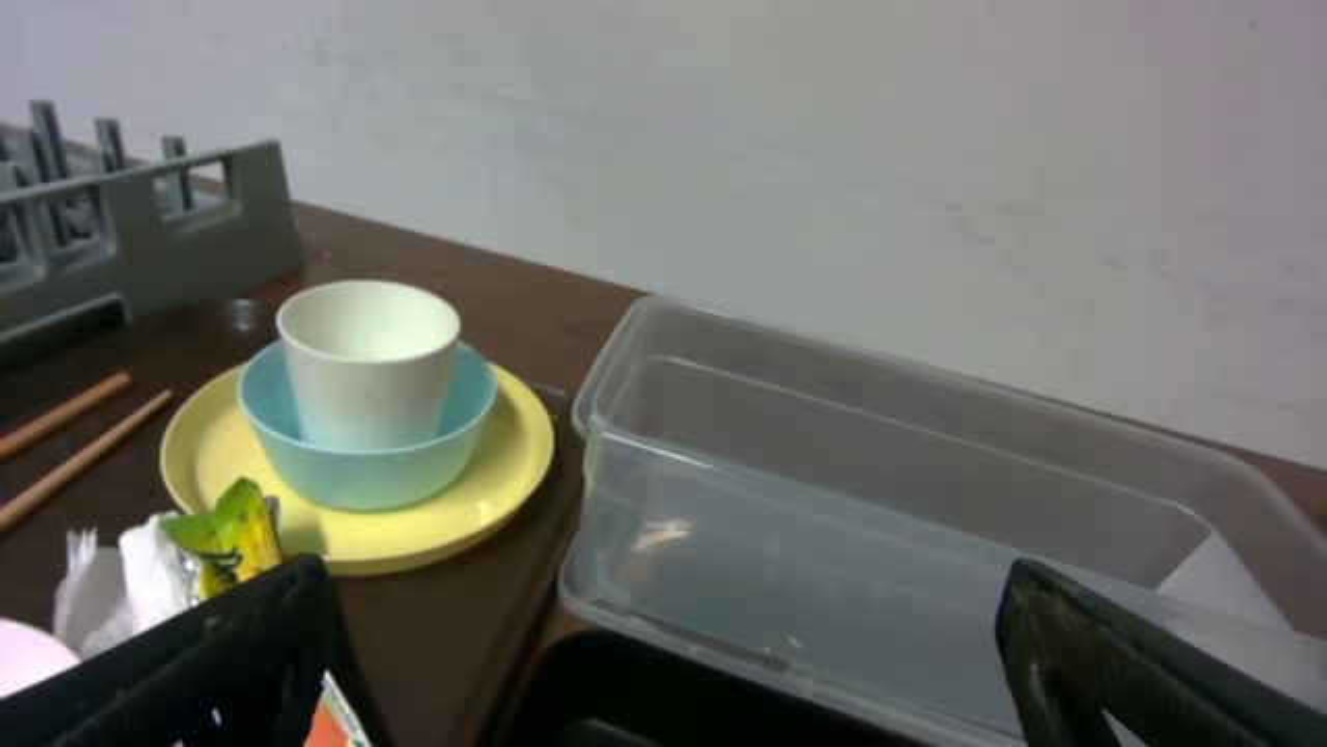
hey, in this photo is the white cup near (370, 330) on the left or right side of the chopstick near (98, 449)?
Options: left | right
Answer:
right
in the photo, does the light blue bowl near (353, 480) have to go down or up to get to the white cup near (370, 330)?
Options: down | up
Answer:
up
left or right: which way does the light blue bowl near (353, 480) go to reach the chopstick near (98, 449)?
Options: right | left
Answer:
left
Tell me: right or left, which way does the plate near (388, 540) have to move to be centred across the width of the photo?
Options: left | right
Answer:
right
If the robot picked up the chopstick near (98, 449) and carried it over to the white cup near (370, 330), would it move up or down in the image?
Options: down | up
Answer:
up
